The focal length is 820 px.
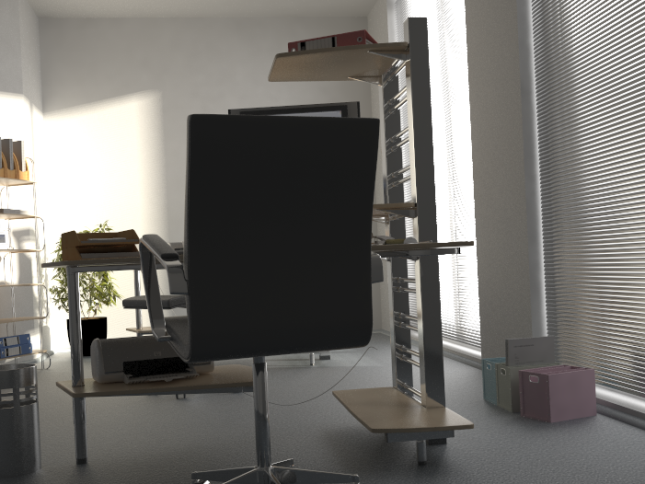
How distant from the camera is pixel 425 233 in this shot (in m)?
2.98

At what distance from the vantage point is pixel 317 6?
741 cm

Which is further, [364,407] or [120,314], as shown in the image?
[120,314]

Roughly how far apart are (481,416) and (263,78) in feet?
16.0

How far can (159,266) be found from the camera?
285 centimetres

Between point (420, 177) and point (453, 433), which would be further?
point (420, 177)

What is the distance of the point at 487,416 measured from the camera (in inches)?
136

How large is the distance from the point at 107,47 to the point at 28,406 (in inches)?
206

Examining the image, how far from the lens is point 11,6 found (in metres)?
6.47

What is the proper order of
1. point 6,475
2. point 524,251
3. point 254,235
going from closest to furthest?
point 254,235
point 6,475
point 524,251

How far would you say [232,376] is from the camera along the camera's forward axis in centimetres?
300

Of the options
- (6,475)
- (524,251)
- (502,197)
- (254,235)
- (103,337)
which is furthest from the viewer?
(103,337)

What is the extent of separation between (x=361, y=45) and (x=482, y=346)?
97.5 inches

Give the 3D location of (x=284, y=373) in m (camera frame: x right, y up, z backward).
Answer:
(-0.24, -0.83, -5.13)

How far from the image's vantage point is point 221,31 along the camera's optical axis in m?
7.58

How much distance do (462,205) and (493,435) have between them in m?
2.89

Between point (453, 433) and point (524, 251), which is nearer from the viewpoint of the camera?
point (453, 433)

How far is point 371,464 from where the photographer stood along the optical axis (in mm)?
2727

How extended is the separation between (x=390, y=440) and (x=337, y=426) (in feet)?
2.46

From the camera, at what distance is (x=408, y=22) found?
300 centimetres

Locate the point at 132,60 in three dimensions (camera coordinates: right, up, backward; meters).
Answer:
(-1.72, 1.65, -7.45)

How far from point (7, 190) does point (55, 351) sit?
5.35 feet

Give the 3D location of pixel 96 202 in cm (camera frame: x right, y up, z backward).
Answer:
(-204, 35, -736)
